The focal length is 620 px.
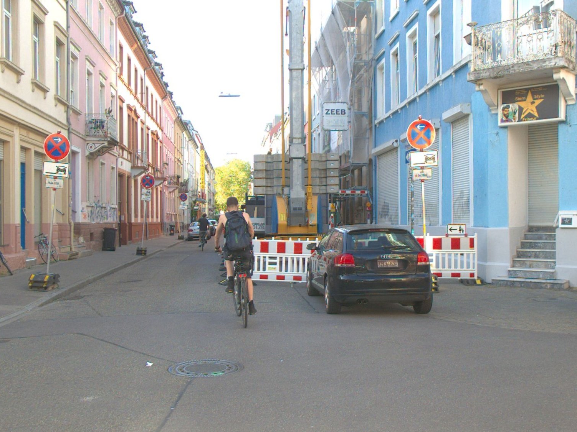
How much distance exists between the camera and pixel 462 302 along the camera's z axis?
11.4m

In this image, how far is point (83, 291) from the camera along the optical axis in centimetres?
1452

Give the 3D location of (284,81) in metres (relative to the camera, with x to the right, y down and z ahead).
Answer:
(-0.13, -4.62, 22.21)

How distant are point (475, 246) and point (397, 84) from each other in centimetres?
1037

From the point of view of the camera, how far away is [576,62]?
1270cm

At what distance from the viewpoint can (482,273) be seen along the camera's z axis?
47.0 feet

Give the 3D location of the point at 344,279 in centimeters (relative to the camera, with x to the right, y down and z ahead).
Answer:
(88, 96, 980)

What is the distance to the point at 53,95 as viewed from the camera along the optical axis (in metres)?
21.1

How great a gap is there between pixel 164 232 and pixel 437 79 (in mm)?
38729

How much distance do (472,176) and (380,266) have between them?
6.27m

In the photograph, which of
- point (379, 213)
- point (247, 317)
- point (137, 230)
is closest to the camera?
point (247, 317)

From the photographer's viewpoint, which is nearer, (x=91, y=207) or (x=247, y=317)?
(x=247, y=317)

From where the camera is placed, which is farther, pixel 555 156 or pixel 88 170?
pixel 88 170

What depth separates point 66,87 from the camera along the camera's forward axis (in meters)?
22.7

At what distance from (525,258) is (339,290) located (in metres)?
5.83

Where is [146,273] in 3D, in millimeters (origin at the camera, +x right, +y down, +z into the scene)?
(-4275, 1658, 18662)

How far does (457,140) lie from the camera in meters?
16.1

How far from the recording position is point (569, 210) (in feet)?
42.4

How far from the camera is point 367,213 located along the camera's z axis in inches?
1074

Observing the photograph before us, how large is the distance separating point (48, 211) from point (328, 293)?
13269mm

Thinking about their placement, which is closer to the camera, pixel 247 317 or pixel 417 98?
pixel 247 317

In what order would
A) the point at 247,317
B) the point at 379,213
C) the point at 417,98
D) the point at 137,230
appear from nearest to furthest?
1. the point at 247,317
2. the point at 417,98
3. the point at 379,213
4. the point at 137,230

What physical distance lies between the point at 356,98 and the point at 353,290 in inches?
822
